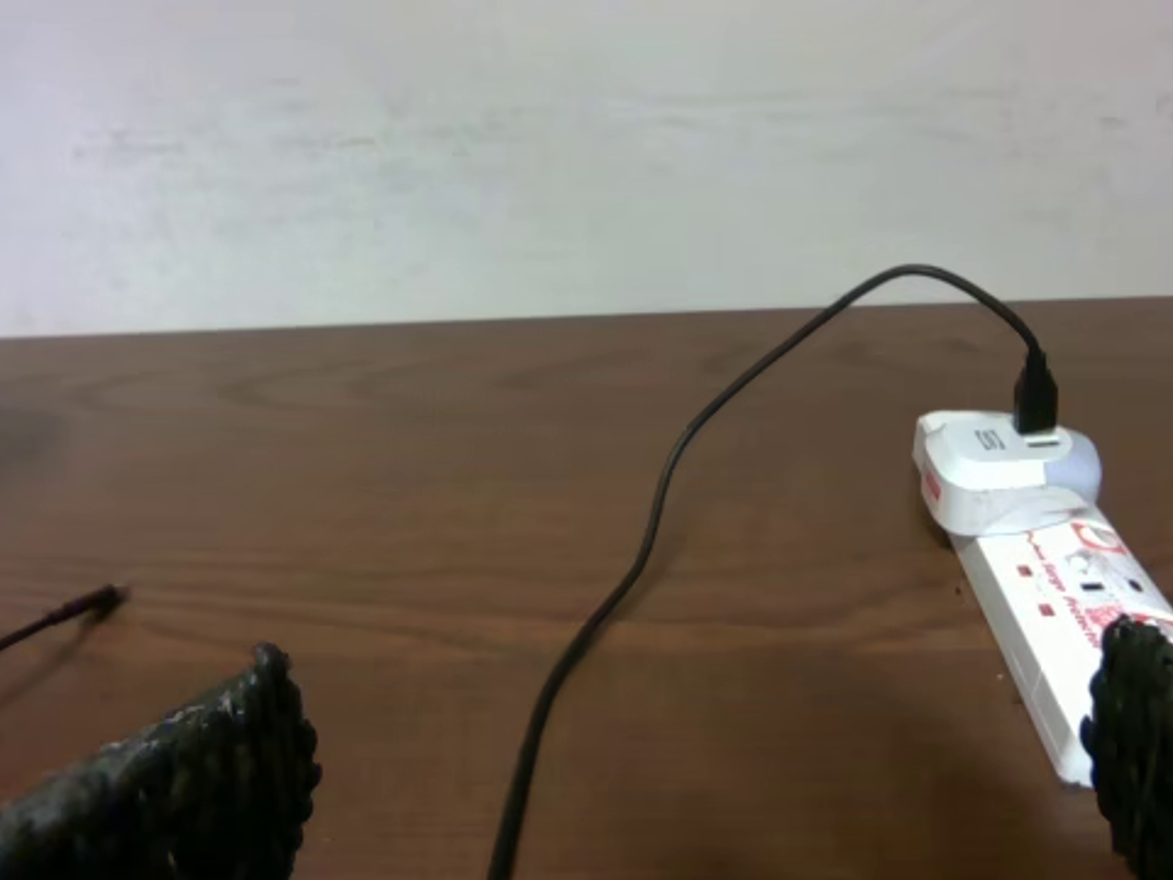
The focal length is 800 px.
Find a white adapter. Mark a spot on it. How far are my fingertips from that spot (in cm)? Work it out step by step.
Where the fingertips would meet: pixel (677, 727), depth ≈ 9.5 cm
White adapter: pixel (1010, 485), depth ≈ 32.0 cm
Ahead = object depth - fingertip depth = 32.0 - 9.5 = 22.5 cm
Right of the fingertips ≈ 13.4 cm
Down from the fingertips ≈ -1.5 cm
Total distance = sqrt(ahead^2 + right^2 + down^2) = sqrt(22.5^2 + 13.4^2 + (-1.5)^2) = 26.2 cm
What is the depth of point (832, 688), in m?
0.302
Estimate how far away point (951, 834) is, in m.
0.250
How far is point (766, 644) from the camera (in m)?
0.323
